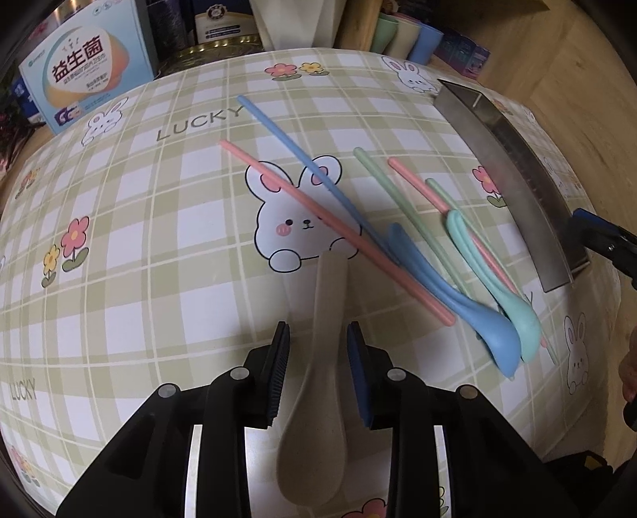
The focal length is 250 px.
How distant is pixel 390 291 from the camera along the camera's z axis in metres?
0.149

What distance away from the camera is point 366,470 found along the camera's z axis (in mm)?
106

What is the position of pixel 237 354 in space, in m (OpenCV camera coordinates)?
(-0.044, 0.050, 0.126)

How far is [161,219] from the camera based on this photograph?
0.495ft

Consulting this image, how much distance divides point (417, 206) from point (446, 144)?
0.116 metres

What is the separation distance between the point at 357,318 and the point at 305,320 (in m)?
0.030

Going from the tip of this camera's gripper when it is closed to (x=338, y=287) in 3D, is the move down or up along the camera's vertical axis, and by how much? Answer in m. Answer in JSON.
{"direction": "up", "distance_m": 0.022}

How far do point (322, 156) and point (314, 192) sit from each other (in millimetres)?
40

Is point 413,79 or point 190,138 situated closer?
point 190,138

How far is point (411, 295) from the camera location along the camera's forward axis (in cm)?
15.0

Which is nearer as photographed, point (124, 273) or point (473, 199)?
point (124, 273)

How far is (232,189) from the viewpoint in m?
0.165

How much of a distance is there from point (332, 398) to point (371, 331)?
0.046m

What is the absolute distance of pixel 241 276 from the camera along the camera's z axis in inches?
5.62

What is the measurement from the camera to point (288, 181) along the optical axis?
17.2cm

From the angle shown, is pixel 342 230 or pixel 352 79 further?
pixel 352 79

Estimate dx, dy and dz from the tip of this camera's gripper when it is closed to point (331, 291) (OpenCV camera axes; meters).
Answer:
(0.009, -0.019, 0.012)

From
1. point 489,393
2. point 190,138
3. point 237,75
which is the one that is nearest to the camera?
point 489,393

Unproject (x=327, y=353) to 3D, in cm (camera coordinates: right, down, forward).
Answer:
(0.6, 4.8, 12.7)

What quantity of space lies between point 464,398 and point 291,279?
112mm

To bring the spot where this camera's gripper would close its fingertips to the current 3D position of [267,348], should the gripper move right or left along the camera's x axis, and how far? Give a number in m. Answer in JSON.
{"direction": "left", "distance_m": 0.020}

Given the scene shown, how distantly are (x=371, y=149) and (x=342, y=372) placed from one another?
7.04 inches

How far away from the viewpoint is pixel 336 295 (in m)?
0.142

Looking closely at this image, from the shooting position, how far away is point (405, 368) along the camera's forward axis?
0.132 meters

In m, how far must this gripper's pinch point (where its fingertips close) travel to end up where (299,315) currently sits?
0.014

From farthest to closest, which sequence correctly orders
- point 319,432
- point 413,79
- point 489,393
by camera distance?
point 413,79
point 489,393
point 319,432

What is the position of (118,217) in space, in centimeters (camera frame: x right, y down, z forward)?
(-16.0, -3.9, 14.8)
